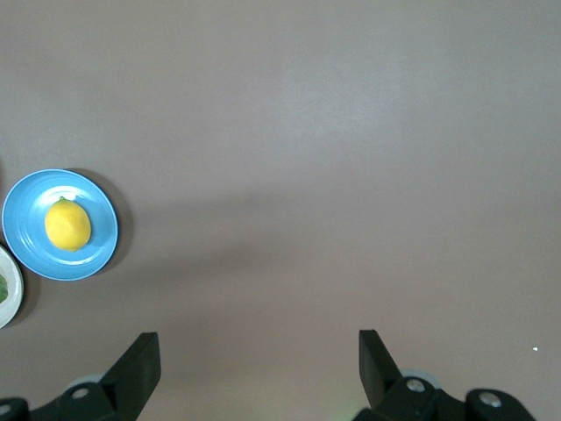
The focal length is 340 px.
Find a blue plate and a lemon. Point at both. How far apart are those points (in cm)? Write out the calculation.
Blue plate: pixel (38, 190), depth ≈ 58.4 cm
Lemon: pixel (67, 221), depth ≈ 54.7 cm
Gap across the image ≈ 9.1 cm
Depth gap = 58.4 - 54.7 = 3.7 cm
Distance = sqrt(gap across the image^2 + depth gap^2) = sqrt(9.1^2 + 3.7^2) = 9.8 cm
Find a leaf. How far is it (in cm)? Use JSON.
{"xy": [3, 281], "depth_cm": 61.1}
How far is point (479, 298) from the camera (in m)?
0.63
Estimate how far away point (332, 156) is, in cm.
58.4
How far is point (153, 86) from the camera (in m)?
0.56
